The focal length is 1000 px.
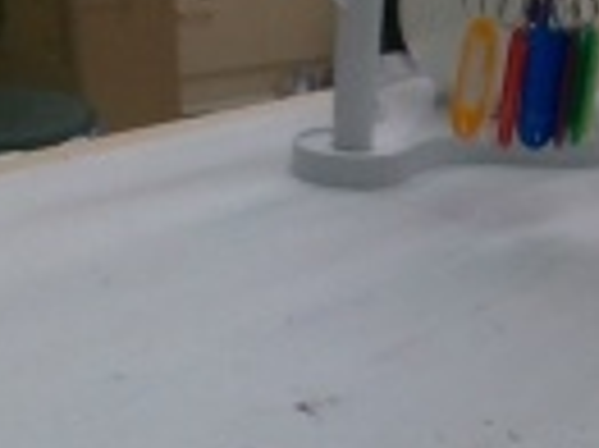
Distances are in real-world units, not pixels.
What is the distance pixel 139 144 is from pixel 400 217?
0.16 metres

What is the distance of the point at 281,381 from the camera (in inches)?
11.61

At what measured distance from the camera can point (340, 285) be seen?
364 mm

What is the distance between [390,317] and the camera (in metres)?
0.34

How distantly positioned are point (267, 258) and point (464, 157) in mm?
171

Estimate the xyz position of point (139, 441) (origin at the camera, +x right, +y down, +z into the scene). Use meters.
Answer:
(-0.042, 0.058, 0.262)

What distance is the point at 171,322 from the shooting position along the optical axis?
0.33m

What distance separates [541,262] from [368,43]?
0.467ft

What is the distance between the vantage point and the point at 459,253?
401 millimetres

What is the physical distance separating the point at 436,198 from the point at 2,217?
0.628ft

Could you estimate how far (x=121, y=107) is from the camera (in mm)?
2389

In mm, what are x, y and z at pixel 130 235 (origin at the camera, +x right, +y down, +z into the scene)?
(-68, 6, 408)

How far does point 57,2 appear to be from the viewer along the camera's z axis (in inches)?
87.99

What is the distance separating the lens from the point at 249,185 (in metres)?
0.47

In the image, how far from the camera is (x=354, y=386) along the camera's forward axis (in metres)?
0.29

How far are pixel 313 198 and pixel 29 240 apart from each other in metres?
0.13

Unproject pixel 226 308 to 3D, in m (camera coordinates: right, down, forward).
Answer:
(-0.025, 0.030, 0.344)

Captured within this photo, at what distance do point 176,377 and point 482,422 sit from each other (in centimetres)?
9.1
